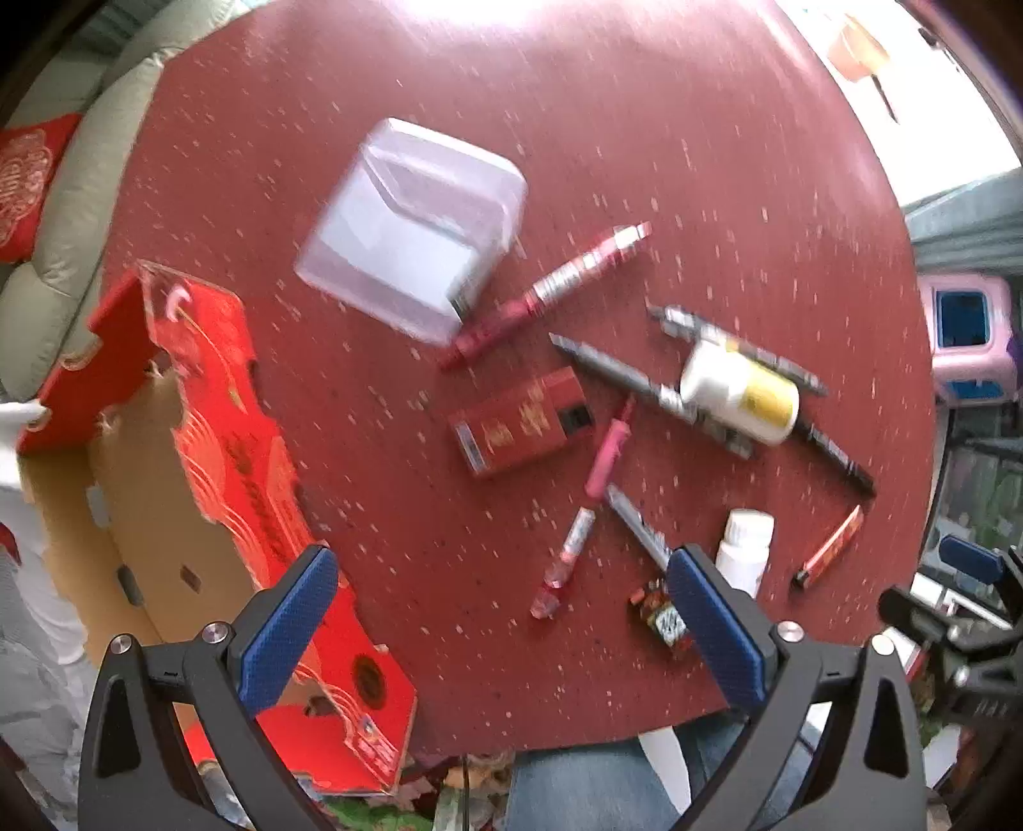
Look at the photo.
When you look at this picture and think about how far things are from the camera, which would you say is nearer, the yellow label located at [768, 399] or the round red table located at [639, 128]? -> the yellow label
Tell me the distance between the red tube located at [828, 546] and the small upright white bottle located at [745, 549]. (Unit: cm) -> approximately 10 centimetres
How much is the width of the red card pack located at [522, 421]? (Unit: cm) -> approximately 4 centimetres
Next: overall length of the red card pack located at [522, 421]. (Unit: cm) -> approximately 7 centimetres
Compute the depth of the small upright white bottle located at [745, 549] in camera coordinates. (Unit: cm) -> approximately 19 centimetres
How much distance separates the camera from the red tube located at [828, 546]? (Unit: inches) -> approximately 8 inches
